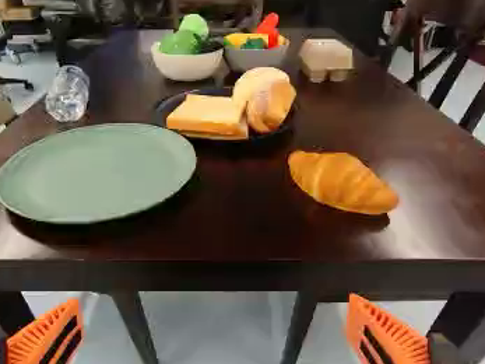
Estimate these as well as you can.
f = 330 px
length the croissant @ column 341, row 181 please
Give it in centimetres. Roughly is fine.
13
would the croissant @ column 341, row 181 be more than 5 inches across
no
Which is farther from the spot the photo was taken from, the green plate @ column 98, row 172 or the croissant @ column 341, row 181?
green plate
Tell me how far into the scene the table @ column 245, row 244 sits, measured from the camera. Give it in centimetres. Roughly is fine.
34
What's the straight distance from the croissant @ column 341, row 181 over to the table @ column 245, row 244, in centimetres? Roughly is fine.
13
